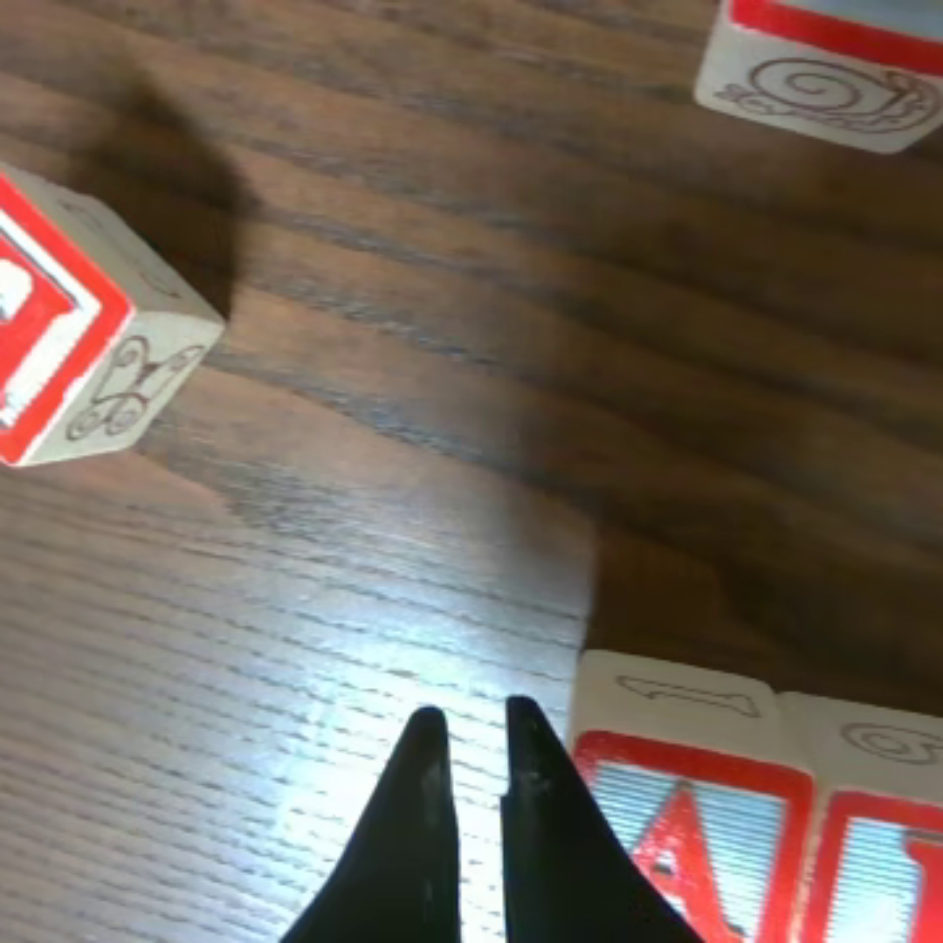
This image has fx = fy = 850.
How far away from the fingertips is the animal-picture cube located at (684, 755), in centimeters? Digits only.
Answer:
2.9
